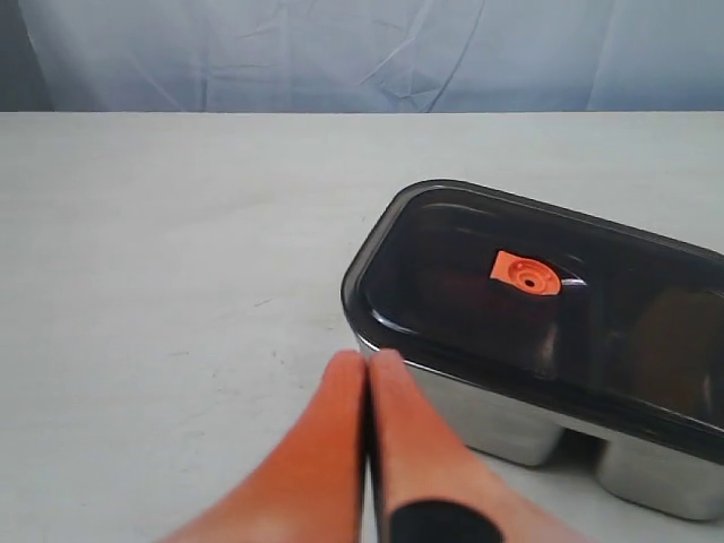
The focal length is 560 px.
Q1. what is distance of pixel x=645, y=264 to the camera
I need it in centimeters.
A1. 33.2

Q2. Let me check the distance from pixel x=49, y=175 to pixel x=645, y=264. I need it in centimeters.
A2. 50.2

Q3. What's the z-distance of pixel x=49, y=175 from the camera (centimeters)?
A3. 52.3

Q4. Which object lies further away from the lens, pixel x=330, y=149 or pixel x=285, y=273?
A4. pixel x=330, y=149

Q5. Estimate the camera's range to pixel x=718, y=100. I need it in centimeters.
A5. 76.4

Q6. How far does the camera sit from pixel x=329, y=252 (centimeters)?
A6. 43.7

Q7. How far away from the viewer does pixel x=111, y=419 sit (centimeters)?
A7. 30.7

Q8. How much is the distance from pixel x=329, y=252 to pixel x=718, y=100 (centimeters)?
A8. 64.0

